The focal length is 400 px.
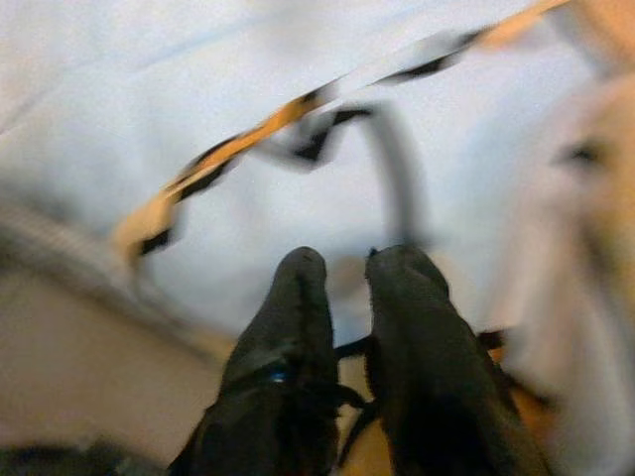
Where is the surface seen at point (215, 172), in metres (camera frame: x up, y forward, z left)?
(0.025, 0.157, 0.041)

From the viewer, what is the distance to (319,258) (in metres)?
0.10

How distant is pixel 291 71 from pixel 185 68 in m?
0.05

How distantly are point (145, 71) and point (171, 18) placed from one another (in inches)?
1.28

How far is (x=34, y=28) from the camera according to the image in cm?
22.1

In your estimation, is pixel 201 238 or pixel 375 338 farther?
pixel 201 238

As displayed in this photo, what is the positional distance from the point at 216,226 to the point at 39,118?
12.7 centimetres

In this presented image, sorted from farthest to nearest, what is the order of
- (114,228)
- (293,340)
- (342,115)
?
(114,228)
(342,115)
(293,340)

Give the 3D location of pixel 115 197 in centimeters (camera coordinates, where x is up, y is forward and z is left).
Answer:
(1.8, 18.1, 9.3)

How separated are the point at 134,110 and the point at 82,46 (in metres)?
0.06

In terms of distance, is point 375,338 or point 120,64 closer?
point 375,338

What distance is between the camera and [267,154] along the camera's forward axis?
15.2cm

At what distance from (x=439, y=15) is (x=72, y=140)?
6.92 inches

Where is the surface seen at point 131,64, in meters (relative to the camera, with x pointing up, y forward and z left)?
(0.083, 0.191, 0.091)

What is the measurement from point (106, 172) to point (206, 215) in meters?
0.06

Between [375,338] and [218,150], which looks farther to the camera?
[218,150]

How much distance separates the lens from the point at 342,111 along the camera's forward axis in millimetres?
143

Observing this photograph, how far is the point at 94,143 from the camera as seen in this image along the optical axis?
0.19 metres

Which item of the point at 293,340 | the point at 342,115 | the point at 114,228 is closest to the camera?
the point at 293,340

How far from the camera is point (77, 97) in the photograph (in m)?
0.20

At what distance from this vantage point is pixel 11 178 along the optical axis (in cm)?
21.0

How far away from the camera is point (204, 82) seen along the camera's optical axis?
0.17m

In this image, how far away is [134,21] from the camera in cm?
20.1
